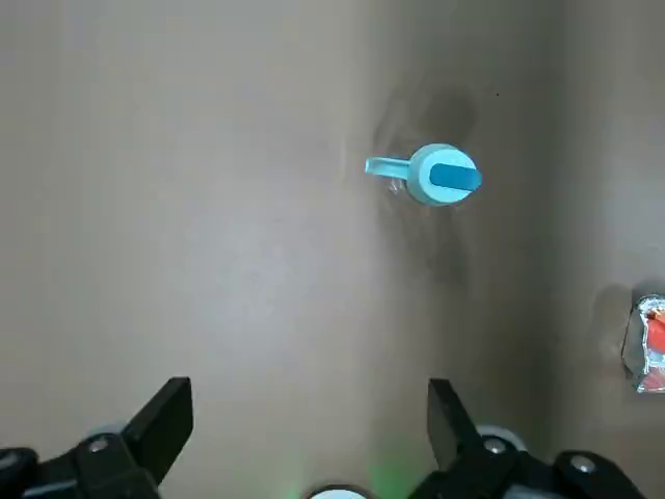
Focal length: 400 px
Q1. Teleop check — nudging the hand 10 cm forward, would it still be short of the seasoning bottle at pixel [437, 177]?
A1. Yes

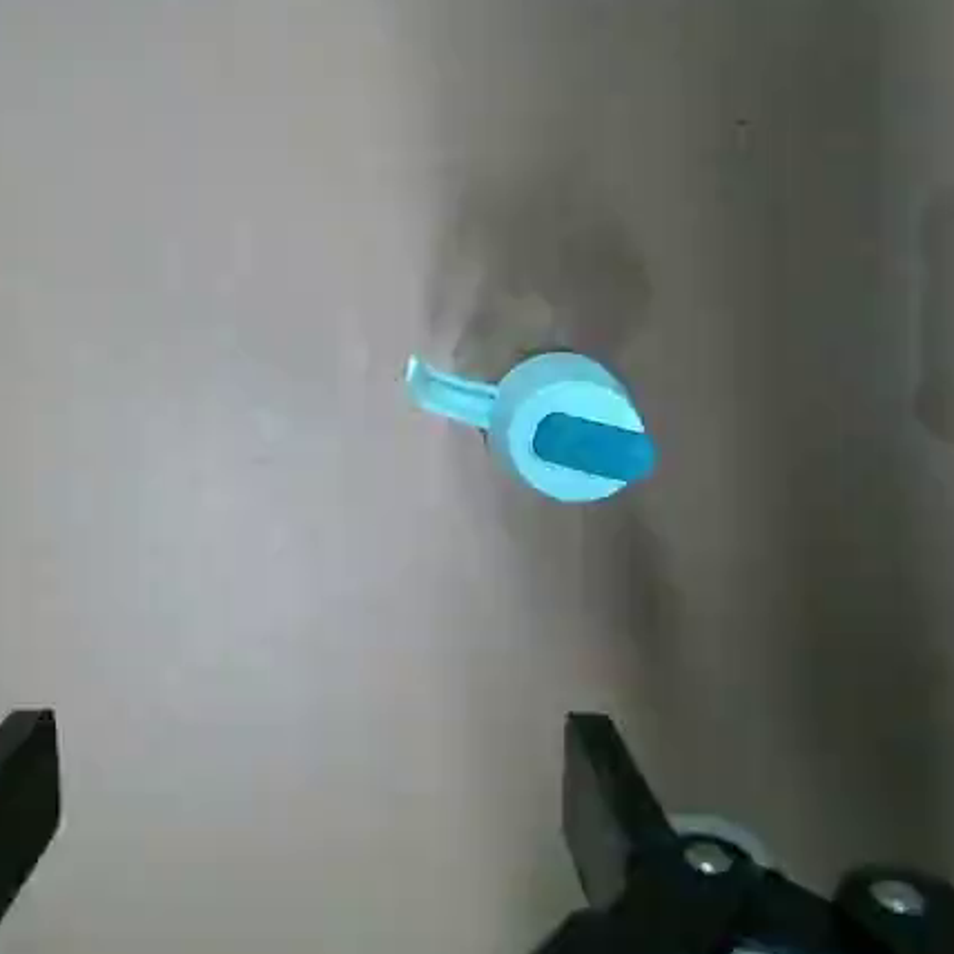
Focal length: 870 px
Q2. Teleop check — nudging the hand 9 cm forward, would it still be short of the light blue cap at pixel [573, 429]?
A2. Yes

